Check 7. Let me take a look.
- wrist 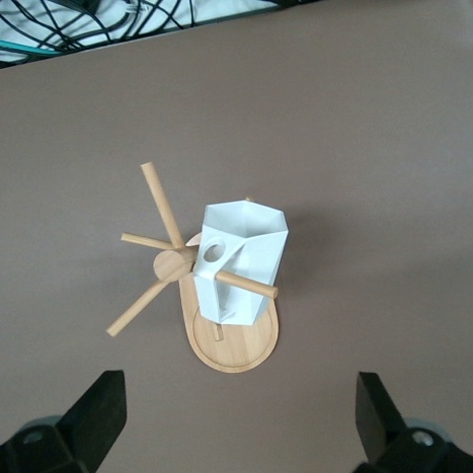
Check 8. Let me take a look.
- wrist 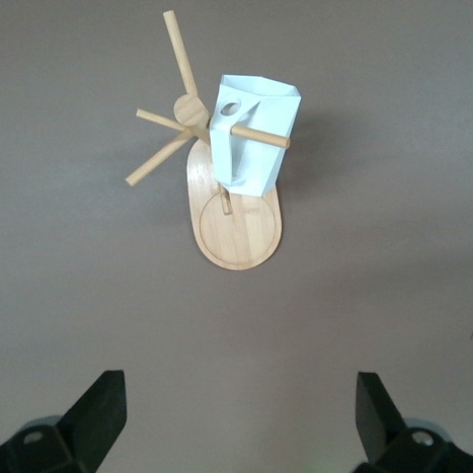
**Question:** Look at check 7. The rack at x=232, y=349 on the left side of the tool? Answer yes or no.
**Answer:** Yes

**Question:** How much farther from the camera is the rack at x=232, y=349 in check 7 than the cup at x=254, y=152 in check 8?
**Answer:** 21.4 cm

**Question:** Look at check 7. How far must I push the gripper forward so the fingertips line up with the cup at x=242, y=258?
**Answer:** ~18.2 cm

